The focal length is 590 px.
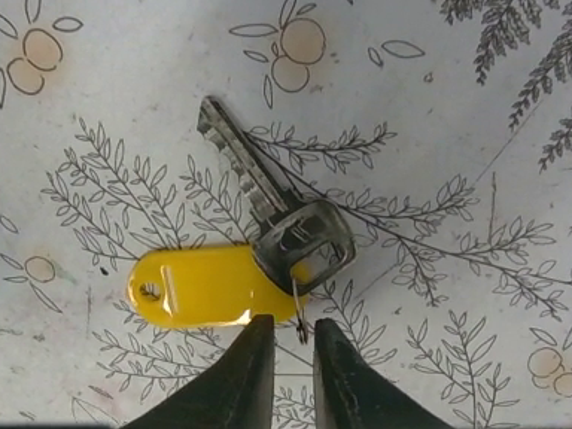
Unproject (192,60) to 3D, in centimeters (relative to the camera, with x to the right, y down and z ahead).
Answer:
(-2.1, -3.5, 13.5)

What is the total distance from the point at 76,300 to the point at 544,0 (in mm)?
137

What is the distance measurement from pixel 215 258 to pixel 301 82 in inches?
1.93

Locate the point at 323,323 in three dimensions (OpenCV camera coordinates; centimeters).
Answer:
(0.9, 2.5, 13.3)

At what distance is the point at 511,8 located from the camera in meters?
0.124

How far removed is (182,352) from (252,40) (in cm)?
8.7

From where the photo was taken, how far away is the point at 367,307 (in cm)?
15.3

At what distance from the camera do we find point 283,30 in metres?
0.131

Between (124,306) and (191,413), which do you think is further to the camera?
(124,306)

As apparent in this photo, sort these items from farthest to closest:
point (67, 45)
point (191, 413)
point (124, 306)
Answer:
point (124, 306), point (67, 45), point (191, 413)

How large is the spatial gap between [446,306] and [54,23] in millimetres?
117

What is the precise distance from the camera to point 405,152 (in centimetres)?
13.7

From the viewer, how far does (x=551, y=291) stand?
14.6 cm

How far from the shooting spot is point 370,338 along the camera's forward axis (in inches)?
6.16

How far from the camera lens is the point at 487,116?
132mm

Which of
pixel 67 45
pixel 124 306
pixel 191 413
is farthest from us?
pixel 124 306

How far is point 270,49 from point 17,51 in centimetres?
5.9

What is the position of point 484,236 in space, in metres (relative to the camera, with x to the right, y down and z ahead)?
(0.049, 0.005, 0.142)

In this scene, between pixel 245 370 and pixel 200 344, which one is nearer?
pixel 245 370

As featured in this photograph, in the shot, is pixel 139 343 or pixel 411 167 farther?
pixel 139 343

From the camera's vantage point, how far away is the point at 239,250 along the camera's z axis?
149 mm

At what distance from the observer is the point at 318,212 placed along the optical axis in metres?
0.143

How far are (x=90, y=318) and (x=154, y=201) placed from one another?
0.042 meters
